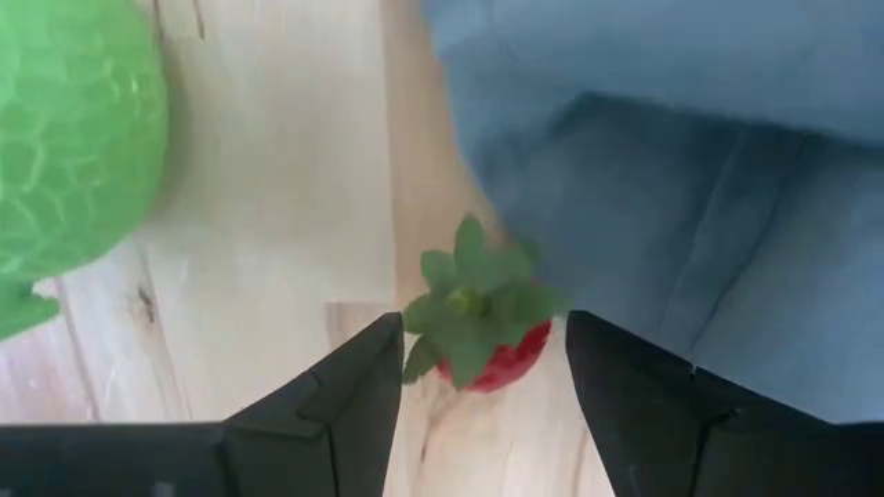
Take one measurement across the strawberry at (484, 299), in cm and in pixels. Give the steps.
Real size ≈ 3.5 cm
Edge pixels: (458, 387), (501, 247)
Size in the image = √((501 - 458)² + (387 - 247)²) = 146 px
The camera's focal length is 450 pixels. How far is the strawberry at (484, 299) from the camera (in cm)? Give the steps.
Depth = focal length · real size / size in the image = 450 · 3.5 / 146 = 10.8 cm
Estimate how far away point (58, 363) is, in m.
0.13
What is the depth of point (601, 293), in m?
0.11
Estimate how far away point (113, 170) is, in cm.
8.9
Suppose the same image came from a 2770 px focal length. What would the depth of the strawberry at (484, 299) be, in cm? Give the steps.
Depth = focal length · real size / size in the image = 2770 · 3.5 / 146 = 66.4 cm
